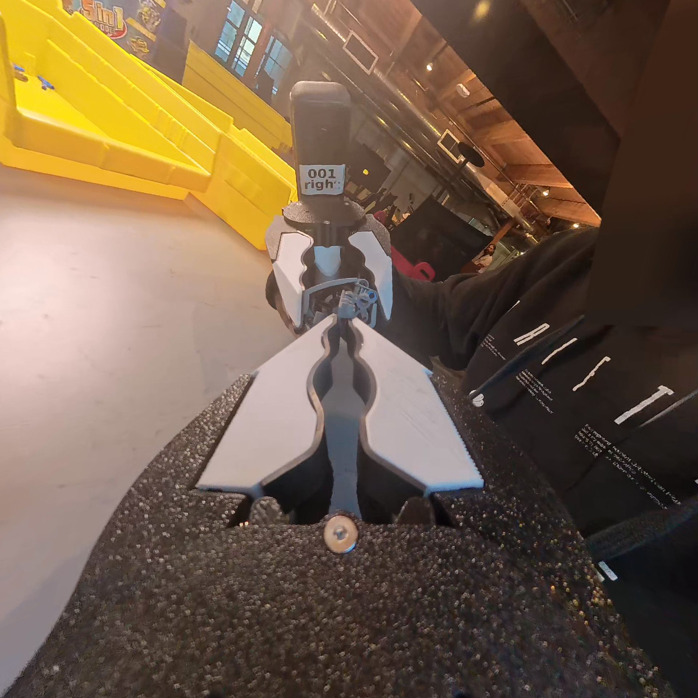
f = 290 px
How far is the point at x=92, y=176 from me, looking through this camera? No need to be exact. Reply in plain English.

It's 0.29 m away.

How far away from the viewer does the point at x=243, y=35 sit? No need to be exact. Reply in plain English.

Depth: 3.92 m.

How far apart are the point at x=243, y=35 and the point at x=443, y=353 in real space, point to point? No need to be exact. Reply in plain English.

They're about 5.66 m apart.

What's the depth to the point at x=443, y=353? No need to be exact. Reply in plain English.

That's 0.46 m.

